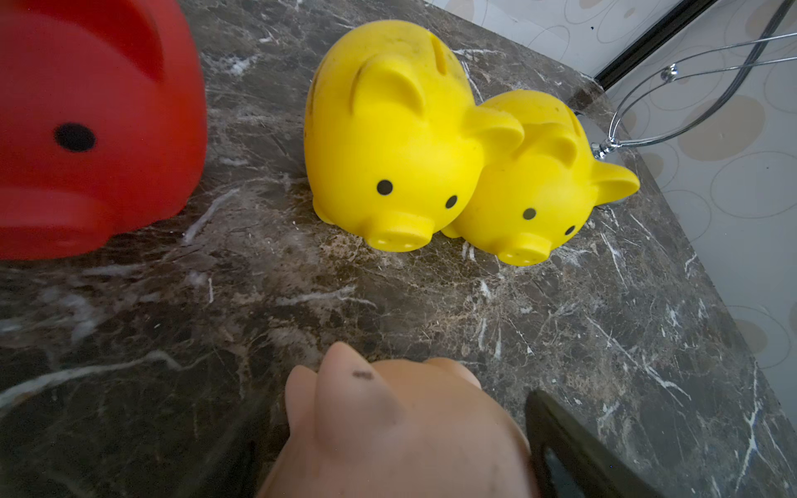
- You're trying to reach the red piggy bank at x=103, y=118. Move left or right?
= left
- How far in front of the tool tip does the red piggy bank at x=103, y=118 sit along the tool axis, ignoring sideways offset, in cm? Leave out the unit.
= 2.3
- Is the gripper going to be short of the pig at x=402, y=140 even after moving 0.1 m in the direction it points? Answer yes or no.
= no
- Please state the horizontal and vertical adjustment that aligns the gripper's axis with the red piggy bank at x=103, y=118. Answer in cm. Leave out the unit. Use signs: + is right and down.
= -8.2, -8.3
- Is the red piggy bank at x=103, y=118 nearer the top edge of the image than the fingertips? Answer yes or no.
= yes
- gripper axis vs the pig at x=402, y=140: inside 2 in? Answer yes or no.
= no
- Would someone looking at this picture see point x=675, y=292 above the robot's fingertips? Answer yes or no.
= yes
